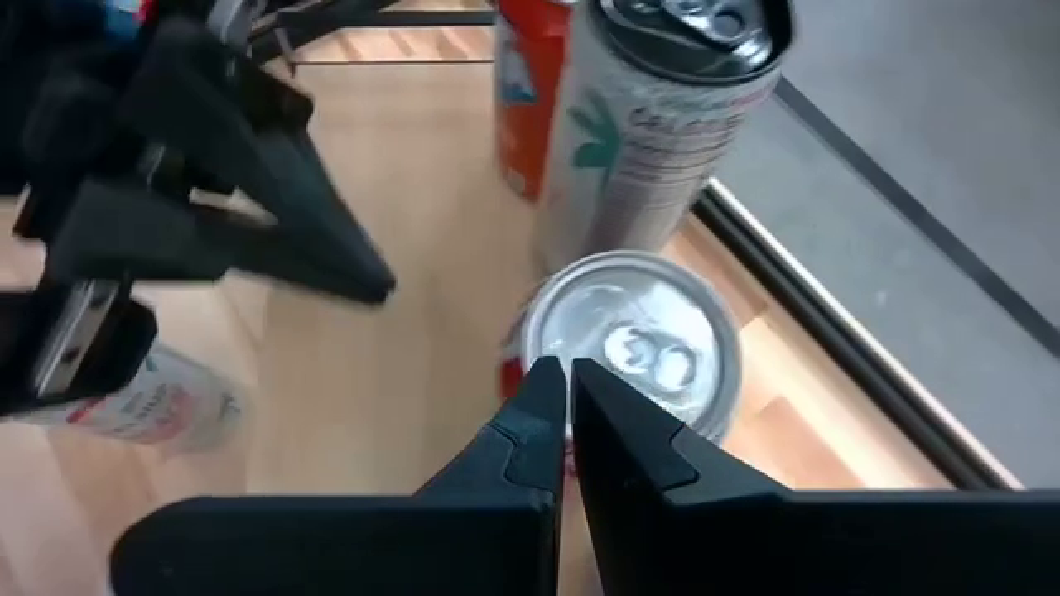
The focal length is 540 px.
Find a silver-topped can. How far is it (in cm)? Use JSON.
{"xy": [623, 312], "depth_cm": 13.4}
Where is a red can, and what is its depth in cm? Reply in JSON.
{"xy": [542, 25], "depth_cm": 18.5}
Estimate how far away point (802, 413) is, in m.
0.400
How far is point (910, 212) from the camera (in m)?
1.503
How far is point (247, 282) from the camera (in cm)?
41.5
